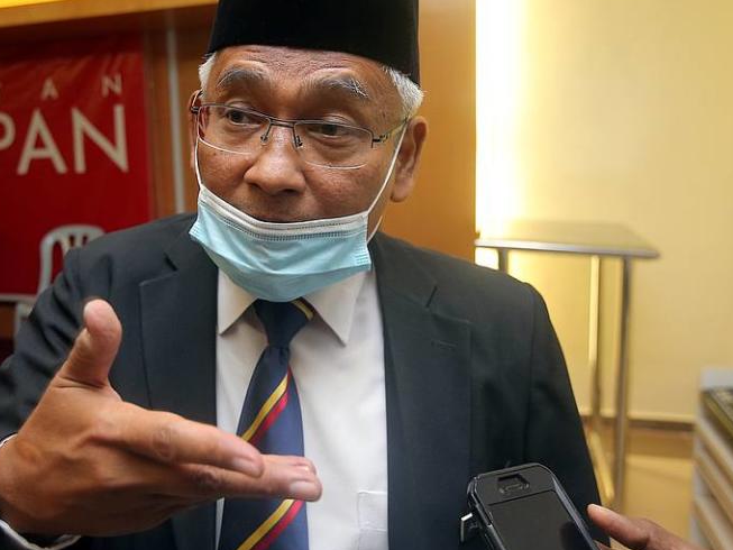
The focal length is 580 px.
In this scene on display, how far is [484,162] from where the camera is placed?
3.19 meters

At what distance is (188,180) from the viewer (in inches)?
138

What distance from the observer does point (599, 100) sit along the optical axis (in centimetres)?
308

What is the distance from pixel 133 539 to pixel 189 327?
0.91 ft

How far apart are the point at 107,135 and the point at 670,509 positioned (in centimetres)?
344

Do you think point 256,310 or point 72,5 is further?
point 72,5

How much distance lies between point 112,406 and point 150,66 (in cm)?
336

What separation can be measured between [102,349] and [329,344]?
1.35 feet

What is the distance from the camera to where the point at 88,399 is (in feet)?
1.50

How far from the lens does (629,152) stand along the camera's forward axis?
10.2 ft

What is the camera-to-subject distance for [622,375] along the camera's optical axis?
7.58 ft

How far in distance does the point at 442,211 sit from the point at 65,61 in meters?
2.43

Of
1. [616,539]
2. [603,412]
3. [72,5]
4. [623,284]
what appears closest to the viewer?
[616,539]

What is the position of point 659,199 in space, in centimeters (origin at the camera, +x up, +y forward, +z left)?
(39, 312, -148)

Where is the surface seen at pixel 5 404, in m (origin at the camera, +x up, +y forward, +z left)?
(-0.17, 0.73, 0.48)

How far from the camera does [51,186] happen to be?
347 cm

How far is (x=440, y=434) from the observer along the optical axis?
31.1 inches

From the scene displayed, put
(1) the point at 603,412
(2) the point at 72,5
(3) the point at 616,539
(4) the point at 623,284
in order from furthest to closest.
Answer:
(1) the point at 603,412
(2) the point at 72,5
(4) the point at 623,284
(3) the point at 616,539

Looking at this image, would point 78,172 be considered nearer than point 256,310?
No

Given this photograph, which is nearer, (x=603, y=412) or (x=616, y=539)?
(x=616, y=539)

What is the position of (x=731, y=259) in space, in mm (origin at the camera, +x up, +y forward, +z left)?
(82, 3125, -1814)

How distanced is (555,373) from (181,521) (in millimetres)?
564

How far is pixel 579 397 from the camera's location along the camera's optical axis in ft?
11.2
